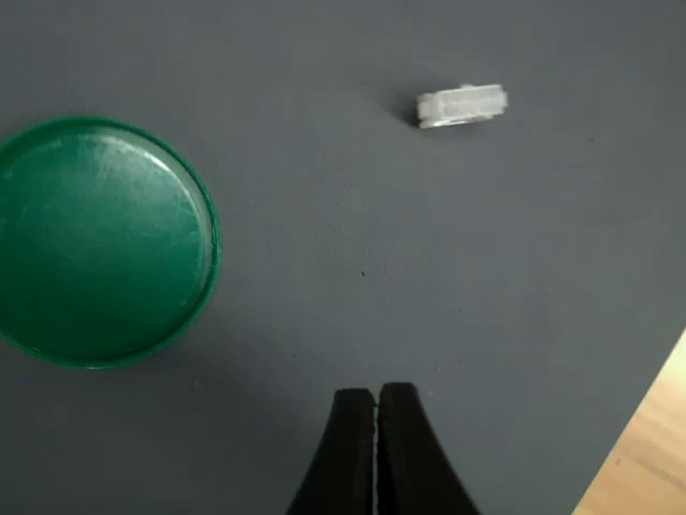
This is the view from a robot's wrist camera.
Please verify whether the lens is less than 400 millimeters from the white terminal located at [461, 105]. Format: JSON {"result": true}
Range to the green lid located at [100, 241] (millimetres)? Format: JSON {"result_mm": 225}
Is the point at [475, 302] less than 490 millimeters from the camera? Format: JSON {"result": true}
In this image, is the point at [30, 445] over 560 millimeters away from the camera? Format: JSON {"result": false}
